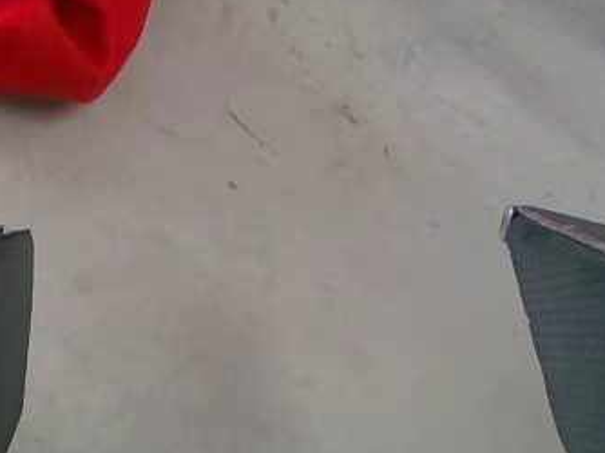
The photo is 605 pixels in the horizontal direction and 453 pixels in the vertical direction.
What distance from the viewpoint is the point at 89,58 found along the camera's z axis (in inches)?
6.03

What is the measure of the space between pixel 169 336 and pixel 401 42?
0.449 feet

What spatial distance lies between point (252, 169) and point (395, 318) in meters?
0.048

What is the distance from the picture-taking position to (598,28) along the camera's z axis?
0.976 ft

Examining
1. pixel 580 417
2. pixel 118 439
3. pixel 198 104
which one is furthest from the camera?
pixel 198 104

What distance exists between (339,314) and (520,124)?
10.8 cm

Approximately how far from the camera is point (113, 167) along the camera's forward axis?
0.155m

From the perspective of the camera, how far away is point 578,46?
0.923 ft

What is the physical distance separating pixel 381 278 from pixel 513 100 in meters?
0.100

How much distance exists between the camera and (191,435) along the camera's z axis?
0.130m

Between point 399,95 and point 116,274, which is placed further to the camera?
point 399,95

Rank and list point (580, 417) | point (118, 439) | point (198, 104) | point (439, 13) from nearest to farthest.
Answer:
1. point (580, 417)
2. point (118, 439)
3. point (198, 104)
4. point (439, 13)

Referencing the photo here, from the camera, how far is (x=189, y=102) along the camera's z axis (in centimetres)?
17.7

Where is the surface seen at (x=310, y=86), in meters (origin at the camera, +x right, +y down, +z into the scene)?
(0.002, -0.039, 0.202)

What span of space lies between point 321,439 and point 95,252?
0.058 m

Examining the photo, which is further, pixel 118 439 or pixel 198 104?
pixel 198 104

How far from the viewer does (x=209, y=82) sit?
0.604 feet

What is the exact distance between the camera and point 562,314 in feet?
0.299

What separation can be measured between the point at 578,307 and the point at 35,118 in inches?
4.55

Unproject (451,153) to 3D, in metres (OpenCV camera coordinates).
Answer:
(0.042, -0.021, 0.211)

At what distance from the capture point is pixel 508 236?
0.349 feet

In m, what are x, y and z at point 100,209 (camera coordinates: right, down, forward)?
(-0.043, -0.004, 0.147)
